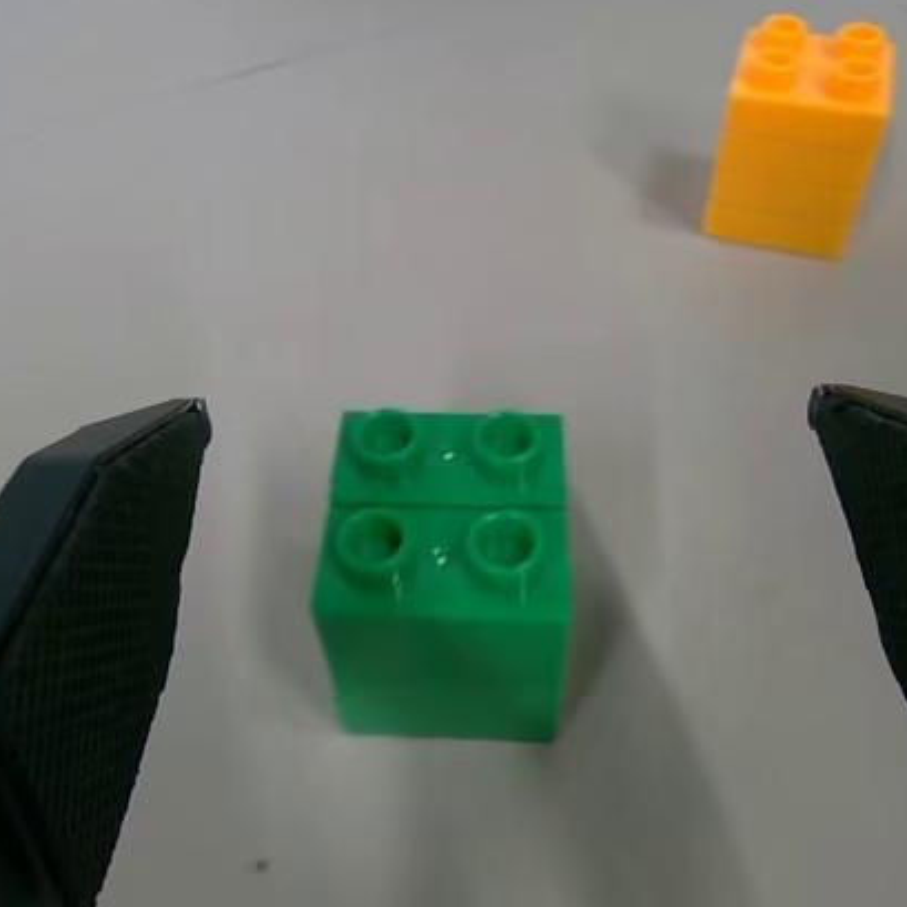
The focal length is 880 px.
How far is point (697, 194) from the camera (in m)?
0.213
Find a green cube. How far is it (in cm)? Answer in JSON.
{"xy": [442, 593], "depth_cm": 10.9}
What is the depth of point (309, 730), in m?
0.126
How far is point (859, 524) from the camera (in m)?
0.093
